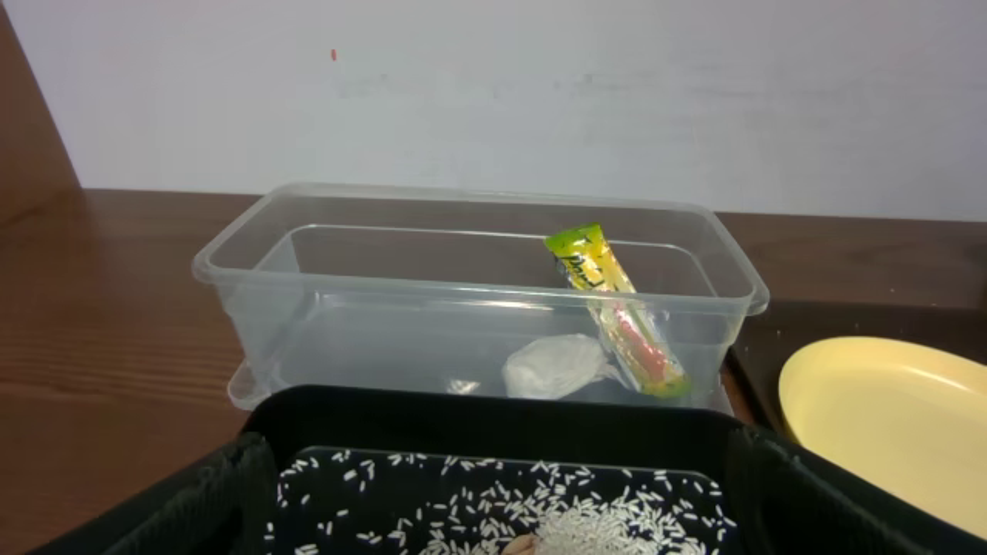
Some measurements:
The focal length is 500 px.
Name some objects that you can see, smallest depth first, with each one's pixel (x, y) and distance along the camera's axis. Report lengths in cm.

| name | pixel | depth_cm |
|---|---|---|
| clear plastic container | [372, 287] | 27.2 |
| white plastic bag | [551, 367] | 30.8 |
| yellow plate | [909, 420] | 31.8 |
| green yellow snack packet | [589, 262] | 33.7 |

